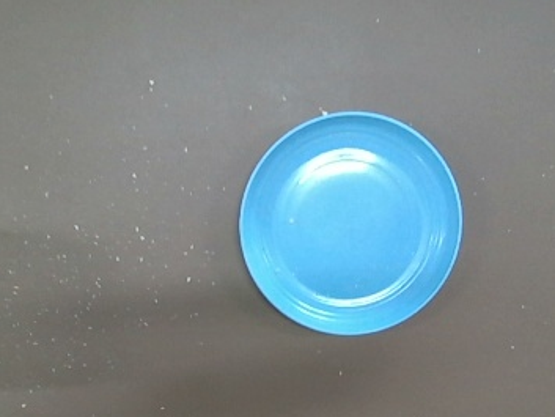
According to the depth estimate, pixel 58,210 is 55.3 centimeters from the camera.
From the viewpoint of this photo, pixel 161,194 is 55.8 centimeters away.
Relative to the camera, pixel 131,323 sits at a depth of 56.2 centimeters.
